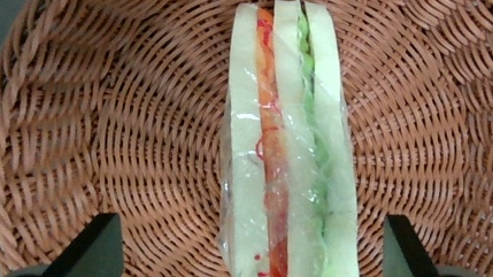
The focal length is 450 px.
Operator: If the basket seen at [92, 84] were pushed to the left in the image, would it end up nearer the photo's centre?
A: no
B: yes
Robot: A
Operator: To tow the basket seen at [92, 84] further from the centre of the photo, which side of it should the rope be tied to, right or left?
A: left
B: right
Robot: A
